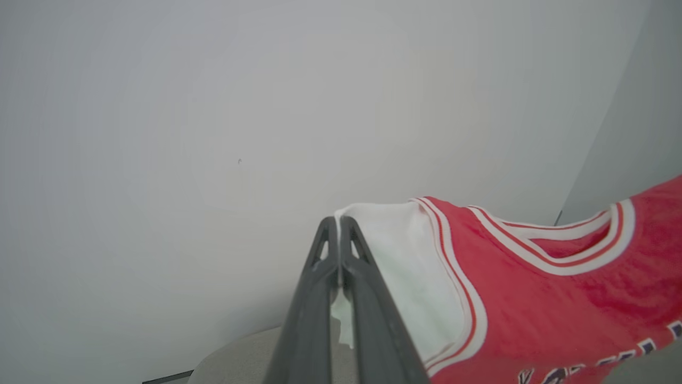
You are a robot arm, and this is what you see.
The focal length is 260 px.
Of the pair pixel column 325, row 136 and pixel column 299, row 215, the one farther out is pixel column 299, row 215.
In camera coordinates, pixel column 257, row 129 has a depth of 0.417m.
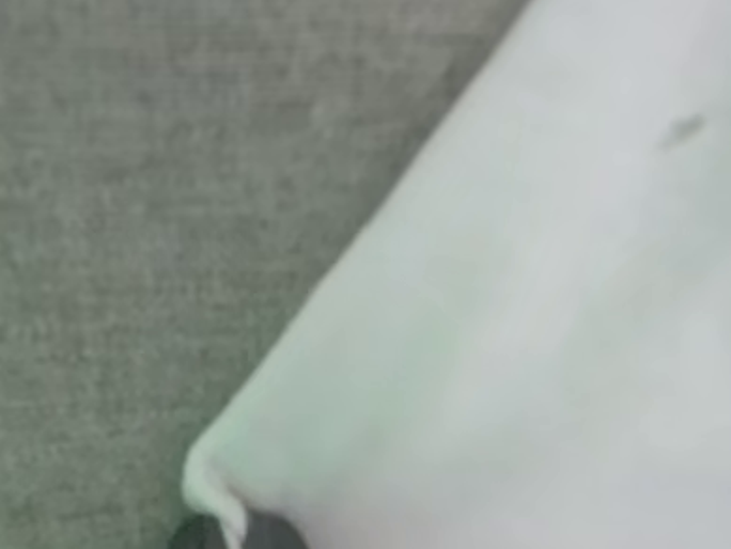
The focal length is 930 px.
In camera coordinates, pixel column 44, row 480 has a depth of 0.093m.
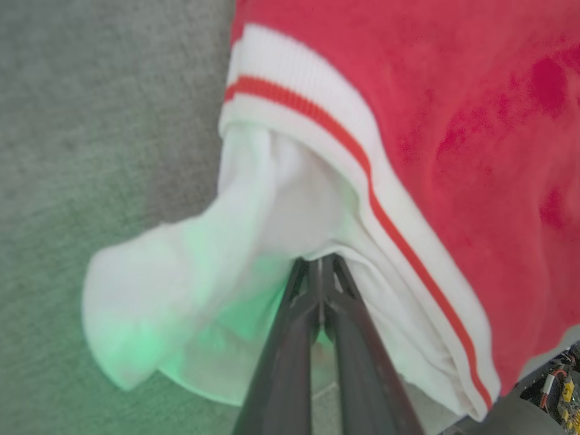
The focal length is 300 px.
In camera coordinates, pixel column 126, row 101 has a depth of 0.083m.
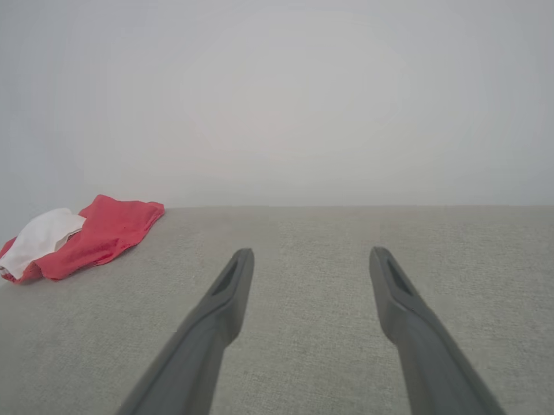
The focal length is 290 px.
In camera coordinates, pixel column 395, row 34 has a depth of 0.415m.
